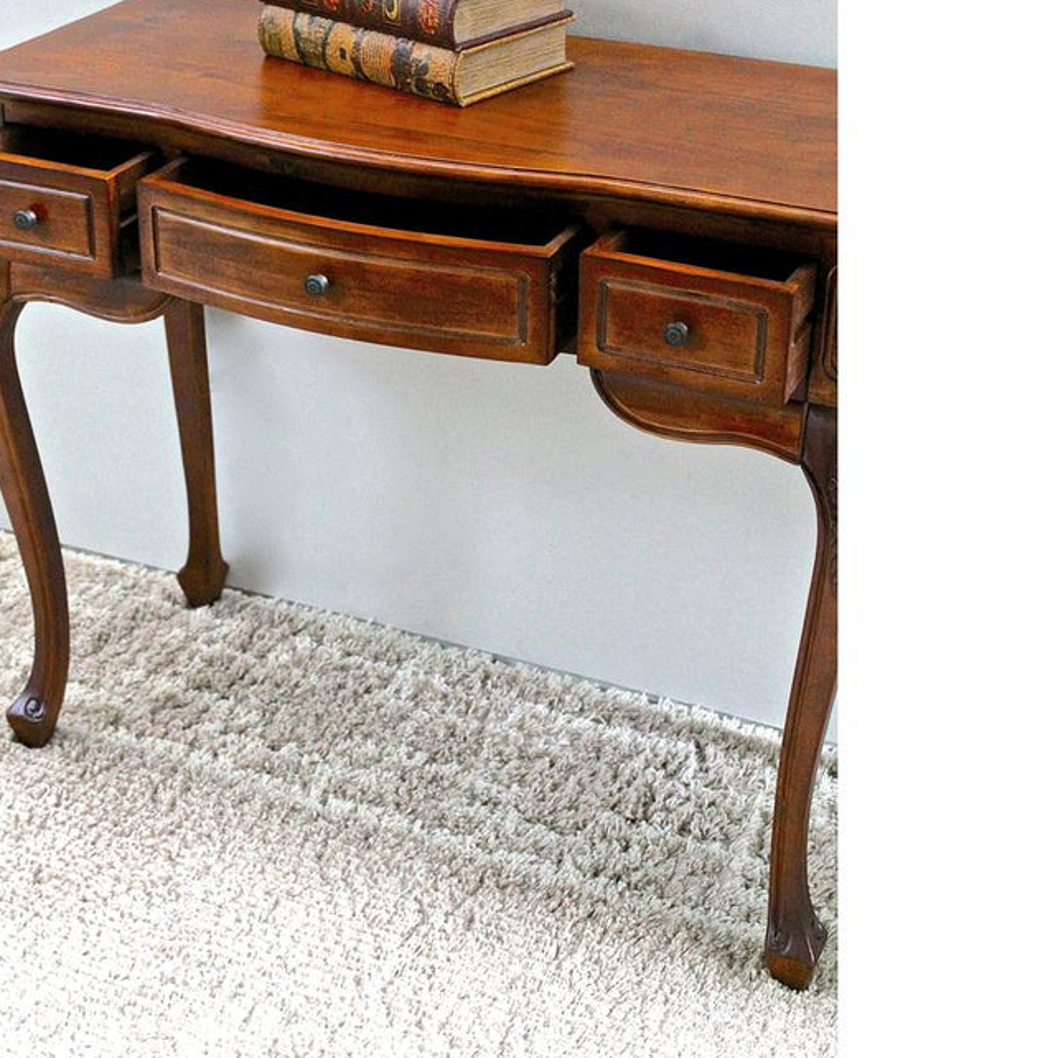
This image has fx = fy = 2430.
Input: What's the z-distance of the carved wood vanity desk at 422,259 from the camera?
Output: 209.3 centimeters
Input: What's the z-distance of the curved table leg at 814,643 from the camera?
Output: 218.1 centimeters
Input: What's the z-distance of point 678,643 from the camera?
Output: 270.7 centimeters
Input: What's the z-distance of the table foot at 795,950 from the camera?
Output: 227.1 centimeters
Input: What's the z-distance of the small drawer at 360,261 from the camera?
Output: 211.9 centimeters
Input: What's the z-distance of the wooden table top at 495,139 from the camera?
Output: 214.7 centimeters
